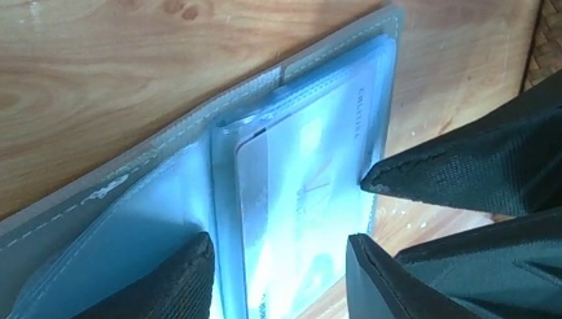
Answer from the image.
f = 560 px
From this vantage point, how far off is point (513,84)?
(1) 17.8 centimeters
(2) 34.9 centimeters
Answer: (2) 34.9 centimeters
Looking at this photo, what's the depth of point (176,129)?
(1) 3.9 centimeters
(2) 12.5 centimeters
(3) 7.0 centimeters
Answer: (2) 12.5 centimeters
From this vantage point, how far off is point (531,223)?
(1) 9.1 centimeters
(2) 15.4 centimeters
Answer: (2) 15.4 centimeters
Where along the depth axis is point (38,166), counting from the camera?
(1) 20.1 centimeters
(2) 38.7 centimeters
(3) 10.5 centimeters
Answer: (3) 10.5 centimeters
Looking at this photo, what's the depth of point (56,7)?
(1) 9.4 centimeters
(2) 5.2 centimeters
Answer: (1) 9.4 centimeters
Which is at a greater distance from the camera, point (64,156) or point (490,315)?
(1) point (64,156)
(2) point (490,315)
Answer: (2) point (490,315)
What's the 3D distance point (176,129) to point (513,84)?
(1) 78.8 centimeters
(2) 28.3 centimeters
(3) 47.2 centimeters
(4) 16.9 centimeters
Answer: (2) 28.3 centimeters
